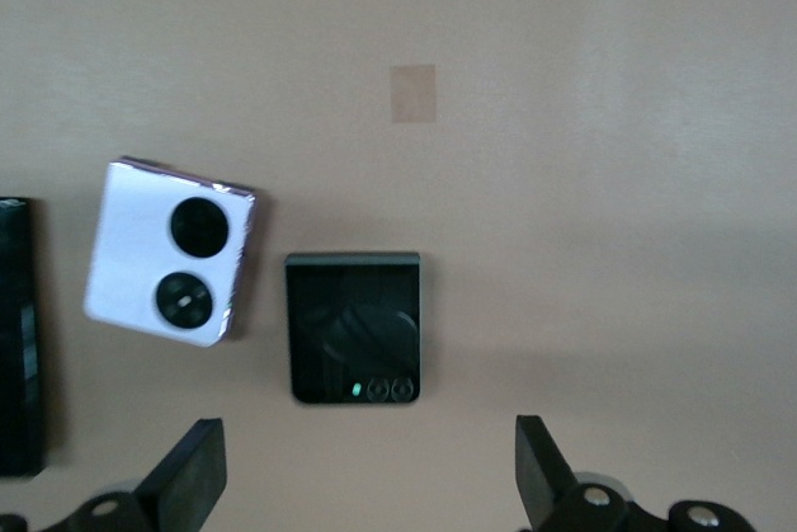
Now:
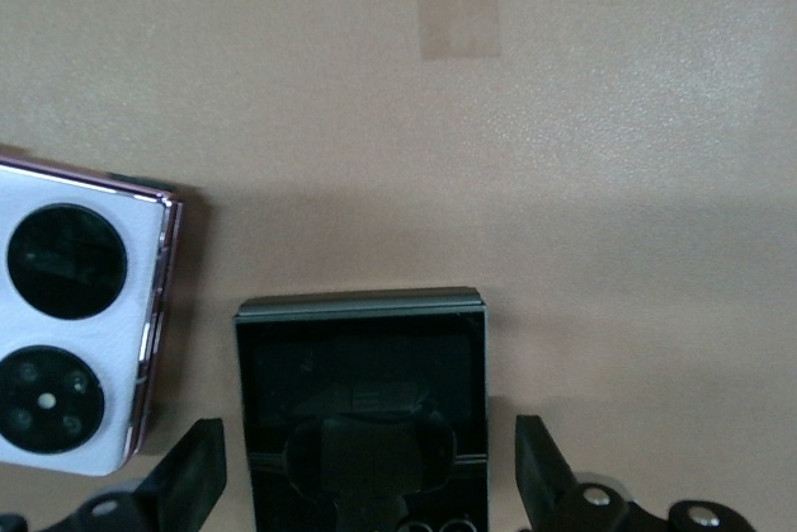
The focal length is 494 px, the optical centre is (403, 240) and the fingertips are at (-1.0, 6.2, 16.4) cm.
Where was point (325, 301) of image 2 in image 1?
[334, 255]
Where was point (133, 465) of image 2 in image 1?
[222, 345]
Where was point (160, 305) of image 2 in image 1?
[244, 253]
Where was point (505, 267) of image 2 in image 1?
[436, 241]
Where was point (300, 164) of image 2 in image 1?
[322, 179]
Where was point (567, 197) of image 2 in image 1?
[473, 202]
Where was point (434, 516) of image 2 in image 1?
[390, 375]
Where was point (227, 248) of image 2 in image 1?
[281, 224]
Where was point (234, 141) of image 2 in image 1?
[286, 165]
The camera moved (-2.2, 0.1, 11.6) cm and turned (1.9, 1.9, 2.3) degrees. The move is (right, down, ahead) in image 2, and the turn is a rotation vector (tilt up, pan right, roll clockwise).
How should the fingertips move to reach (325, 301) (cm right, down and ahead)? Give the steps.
Same point in image 1: (334, 255)
Lens distortion: small
Corrected for the turn = (334, 255) rotated by (-1.9, -1.9, -2.3) degrees = (318, 275)
Shift in y = 275 - 301 = -26 px
Pixels from centre = 275 - 240 = 35 px
Depth = (focal length × move down - pixels from centre × move ahead) / shift = (494 × 0.1 - 35 × 11.6) / (-26) = (49.4 - 406) / (-26) = -356.6 / (-26) = 13.7 cm
Right of the camera = (x - centre x) × depth / focal length = (325 - 403) × 13.7 / 494 = -2.2 cm
Down from the camera = (y - centre y) × depth / focal length = (301 - 240) × 13.7 / 494 = 1.7 cm
From the fingertips = (right, down, depth) - fingertips = (-2.2, 1.7, 13.7) - (-1.0, 6.2, 16.4) = (-1.2, -4.5, -2.7) cm
Would the fingertips close on that exact spot? no
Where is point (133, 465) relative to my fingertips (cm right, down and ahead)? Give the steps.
Same point in image 1: (222, 345)
Lens distortion: small
Corrected for the turn = (222, 345) rotated by (-1.9, -1.9, -2.3) degrees = (206, 371)
Shift in y = 371 - 465 = -94 px
Pixels from centre = 371 - 240 = 131 px
Depth = (focal length × move down - pixels from centre × move ahead) / shift = (494 × 0.1 - 131 × 11.6) / (-94) = (49.4 - 1519.6) / (-94) = -1470.2 / (-94) = 15.6 cm
Right of the camera = (x - centre x) × depth / focal length = (133 - 403) × 15.6 / 494 = -8.5 cm
Down from the camera = (y - centre y) × depth / focal length = (465 - 240) × 15.6 / 494 = 7.1 cm
From the fingertips = (right, down, depth) - fingertips = (-8.5, 7.1, 15.6) - (-1.0, 6.2, 16.4) = (-7.5, 0.9, -0.8) cm
Would the fingertips close on that exact spot? no
